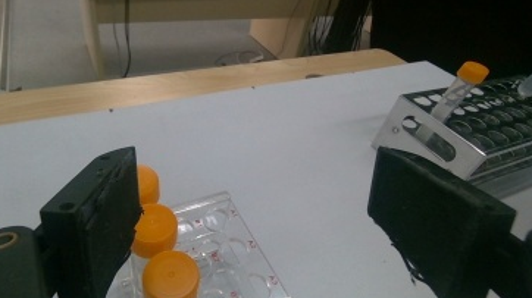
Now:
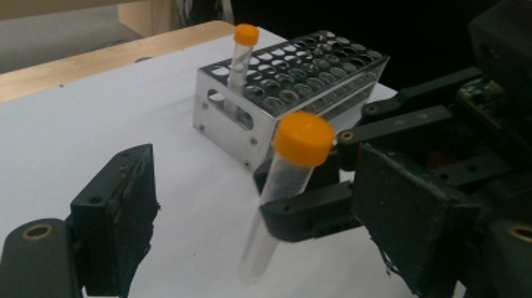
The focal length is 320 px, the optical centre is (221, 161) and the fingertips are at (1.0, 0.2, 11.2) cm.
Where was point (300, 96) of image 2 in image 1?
[510, 139]
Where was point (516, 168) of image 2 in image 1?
out of view
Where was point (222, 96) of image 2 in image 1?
[415, 124]
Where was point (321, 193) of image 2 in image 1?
out of view
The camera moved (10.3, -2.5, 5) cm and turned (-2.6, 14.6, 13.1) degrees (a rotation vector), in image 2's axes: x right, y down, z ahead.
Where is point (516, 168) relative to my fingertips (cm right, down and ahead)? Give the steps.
Same point in image 1: out of view, so can't triangulate
Depth ≈ 11.2 cm
Right of the camera = (x − centre x) × depth ÷ focal length = (516 − 221) × 11.2 ÷ 320 = 10.3 cm
Down from the camera = (y − centre y) × depth ÷ focal length = (168 − 161) × 11.2 ÷ 320 = 0.2 cm
Offset = (right, down, depth) − fingertips = (10.3, 0.2, 11.2) − (1.0, 0.2, 11.2) = (9.3, 0.0, 0.0) cm
Between the fingers? no
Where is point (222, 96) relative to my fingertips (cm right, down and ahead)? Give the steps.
Same point in image 1: (415, 124)
Lens distortion: small
Without the rotation = (415, 124) rotated by (2.6, -14.6, -13.1) degrees = (305, 84)
Shift in x = 305 − 222 = 83 px
Pixels from centre = 305 − 221 = 84 px
Depth = (focal length × move right − pixels from centre × move ahead) ÷ shift = (320 × 10.3 − 84 × 5) ÷ 83 = (3296 − 420) ÷ 83 = 2876 ÷ 83 = 34.7 cm
Right of the camera = (x − centre x) × depth ÷ focal length = (222 − 221) × 34.7 ÷ 320 = 0.1 cm
Down from the camera = (y − centre y) × depth ÷ focal length = (96 − 161) × 34.7 ÷ 320 = -7.0 cm
Offset = (right, down, depth) − fingertips = (0.1, -7.0, 34.7) − (1.0, 0.2, 11.2) = (-0.9, -7.2, 23.5) cm
Between the fingers? no
